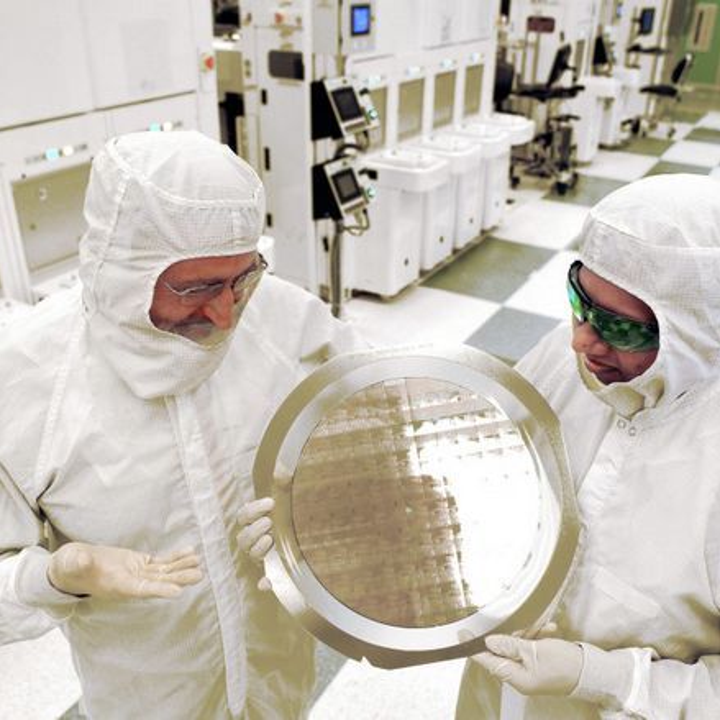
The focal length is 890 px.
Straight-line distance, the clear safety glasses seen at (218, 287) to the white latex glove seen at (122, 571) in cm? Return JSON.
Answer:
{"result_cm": 35.2}
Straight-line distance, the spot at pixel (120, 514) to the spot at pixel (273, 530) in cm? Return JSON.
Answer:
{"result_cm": 19.3}
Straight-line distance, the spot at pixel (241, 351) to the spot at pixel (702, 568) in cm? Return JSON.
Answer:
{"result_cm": 64.5}
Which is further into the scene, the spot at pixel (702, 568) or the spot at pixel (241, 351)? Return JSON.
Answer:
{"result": "spot at pixel (241, 351)"}
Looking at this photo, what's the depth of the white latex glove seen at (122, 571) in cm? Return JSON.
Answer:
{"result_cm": 103.2}
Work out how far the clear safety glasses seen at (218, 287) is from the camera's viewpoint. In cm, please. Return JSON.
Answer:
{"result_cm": 106.8}
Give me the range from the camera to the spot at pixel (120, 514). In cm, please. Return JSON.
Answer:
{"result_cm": 111.8}
